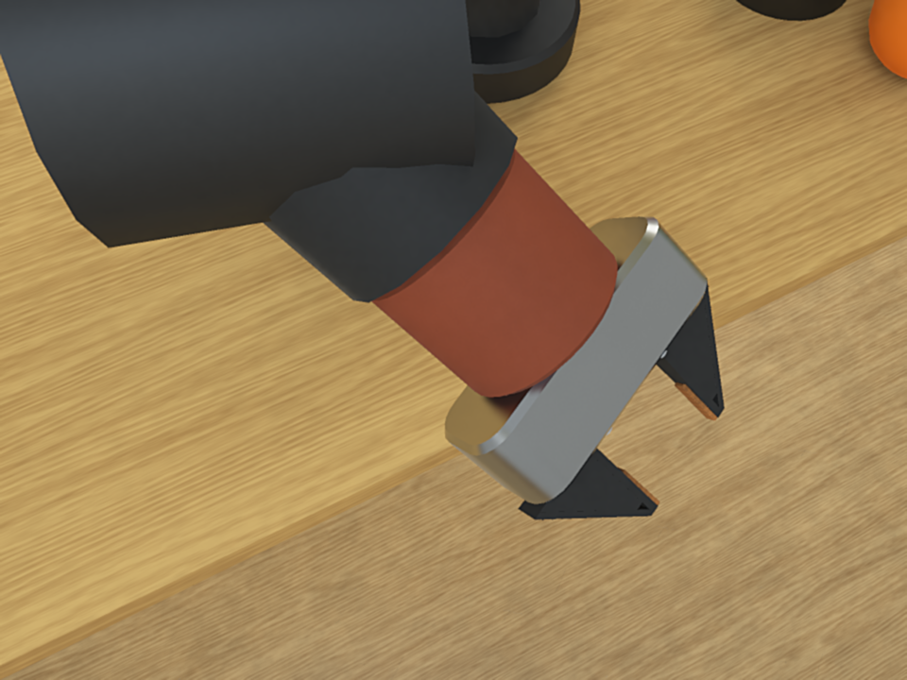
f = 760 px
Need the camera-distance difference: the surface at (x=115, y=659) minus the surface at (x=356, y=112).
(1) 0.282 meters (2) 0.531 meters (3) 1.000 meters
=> 3
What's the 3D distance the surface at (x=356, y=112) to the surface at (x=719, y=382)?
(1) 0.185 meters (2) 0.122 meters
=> 1
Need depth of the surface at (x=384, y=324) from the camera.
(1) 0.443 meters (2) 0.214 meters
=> 1
